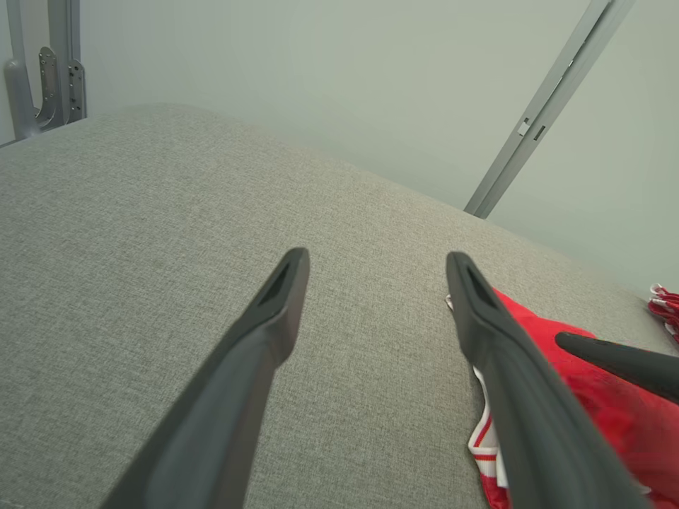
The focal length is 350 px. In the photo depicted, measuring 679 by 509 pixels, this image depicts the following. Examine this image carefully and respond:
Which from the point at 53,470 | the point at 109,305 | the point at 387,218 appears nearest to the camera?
the point at 53,470

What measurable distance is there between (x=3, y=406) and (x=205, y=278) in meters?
0.12

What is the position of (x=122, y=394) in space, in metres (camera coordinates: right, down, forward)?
(-0.114, 0.074, 0.190)

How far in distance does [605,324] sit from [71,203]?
530 mm

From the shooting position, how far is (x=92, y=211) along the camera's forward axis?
0.27 metres

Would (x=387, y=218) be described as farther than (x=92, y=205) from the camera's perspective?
Yes

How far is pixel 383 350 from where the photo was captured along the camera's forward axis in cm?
25.5

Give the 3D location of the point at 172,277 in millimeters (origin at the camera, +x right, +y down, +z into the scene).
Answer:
(-114, 16, 246)

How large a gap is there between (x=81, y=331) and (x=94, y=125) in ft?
0.83

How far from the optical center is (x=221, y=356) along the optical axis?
0.07 meters

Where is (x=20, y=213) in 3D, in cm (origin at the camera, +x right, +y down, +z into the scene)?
(-22.0, -2.9, 24.6)

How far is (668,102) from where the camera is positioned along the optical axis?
596 mm

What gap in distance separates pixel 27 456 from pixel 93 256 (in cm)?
12.2

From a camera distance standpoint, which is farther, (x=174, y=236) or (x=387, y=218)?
(x=387, y=218)

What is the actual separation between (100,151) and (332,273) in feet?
0.79

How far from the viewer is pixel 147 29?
1.993ft

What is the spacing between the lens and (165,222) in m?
0.28

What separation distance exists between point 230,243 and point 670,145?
0.88 meters

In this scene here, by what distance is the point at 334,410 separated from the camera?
0.709 feet

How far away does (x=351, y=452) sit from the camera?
20.2 centimetres

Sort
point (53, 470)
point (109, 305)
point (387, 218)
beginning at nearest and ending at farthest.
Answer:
point (53, 470)
point (109, 305)
point (387, 218)

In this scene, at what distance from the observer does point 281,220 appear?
32.5 centimetres

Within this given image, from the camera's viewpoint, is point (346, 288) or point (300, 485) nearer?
point (300, 485)
